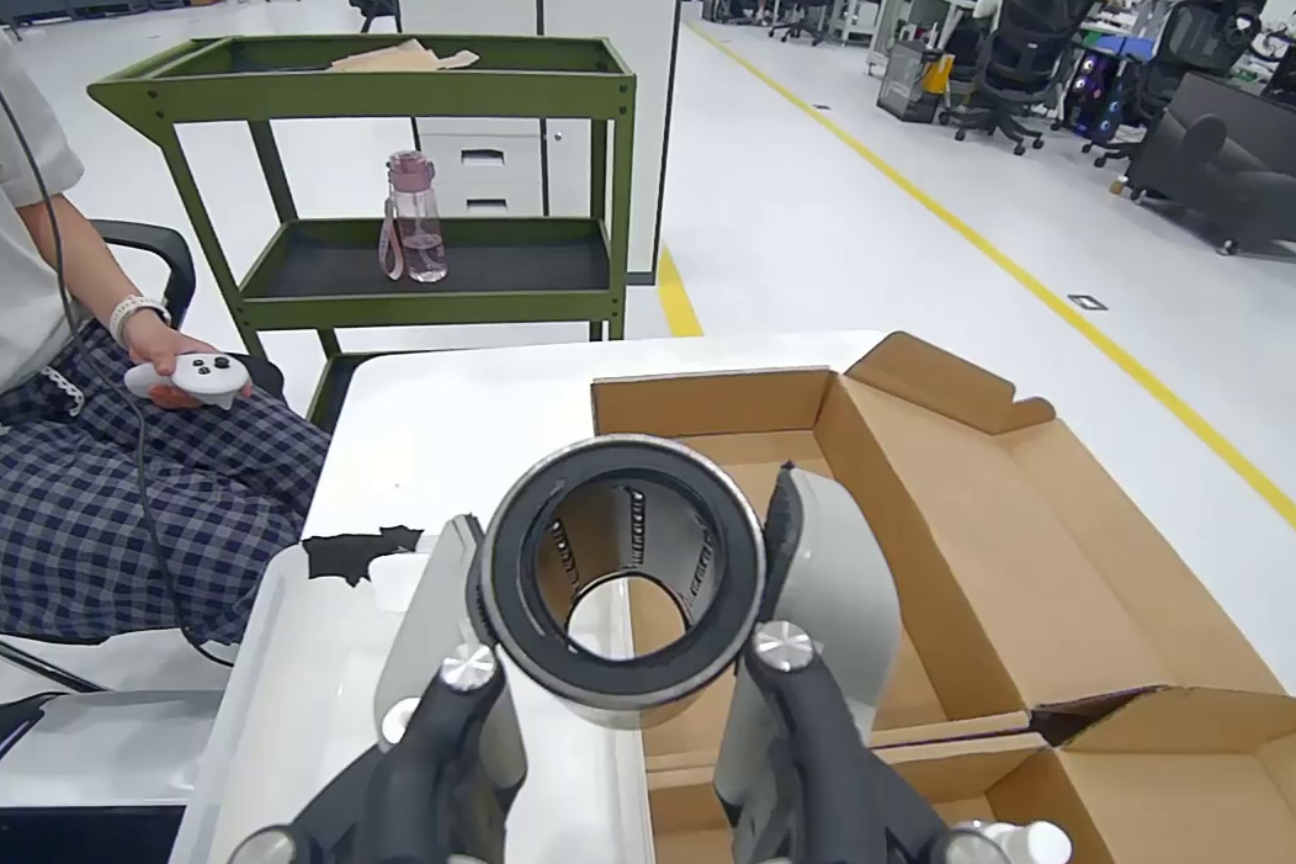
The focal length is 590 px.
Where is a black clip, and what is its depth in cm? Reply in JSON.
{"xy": [352, 550], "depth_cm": 33.5}
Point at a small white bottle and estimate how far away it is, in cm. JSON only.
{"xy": [1030, 844], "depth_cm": 19.3}
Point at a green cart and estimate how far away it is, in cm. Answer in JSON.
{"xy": [371, 95], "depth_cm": 74.8}
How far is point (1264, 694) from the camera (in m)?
0.300
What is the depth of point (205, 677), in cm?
94.0
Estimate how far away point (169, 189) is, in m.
2.367
